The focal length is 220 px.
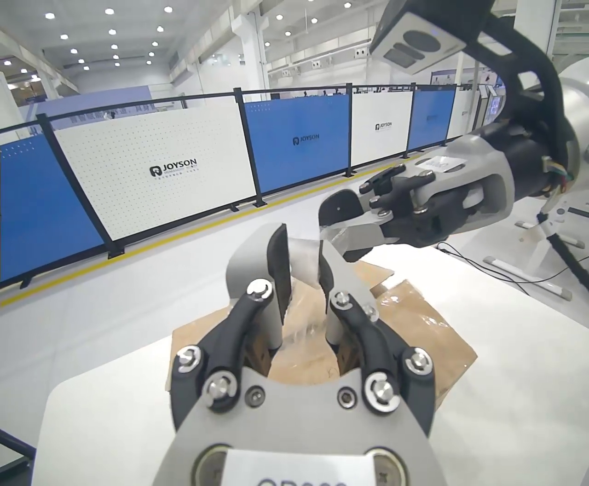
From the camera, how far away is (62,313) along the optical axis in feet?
4.388

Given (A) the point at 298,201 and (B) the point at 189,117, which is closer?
(B) the point at 189,117

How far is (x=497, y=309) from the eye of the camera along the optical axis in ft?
1.485

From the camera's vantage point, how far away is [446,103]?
3.539 meters

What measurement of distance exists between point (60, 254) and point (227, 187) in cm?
150.2

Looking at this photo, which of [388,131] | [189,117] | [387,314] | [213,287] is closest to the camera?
[387,314]

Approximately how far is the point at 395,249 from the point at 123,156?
209.2cm

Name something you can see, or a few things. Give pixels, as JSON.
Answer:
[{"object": "film", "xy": [303, 251]}]

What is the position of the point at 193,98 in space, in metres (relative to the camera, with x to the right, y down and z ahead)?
(-0.911, -1.223, 1.802)

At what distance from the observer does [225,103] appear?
1.928m

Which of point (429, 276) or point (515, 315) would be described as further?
point (429, 276)

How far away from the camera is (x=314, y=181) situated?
2.841 metres

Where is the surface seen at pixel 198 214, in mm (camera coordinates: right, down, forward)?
(-1020, -289, 2184)

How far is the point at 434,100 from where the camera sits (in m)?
3.349

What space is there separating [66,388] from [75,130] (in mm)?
1913

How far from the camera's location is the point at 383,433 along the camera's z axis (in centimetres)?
5.7

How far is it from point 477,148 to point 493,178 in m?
0.023

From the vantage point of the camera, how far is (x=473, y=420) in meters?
0.300
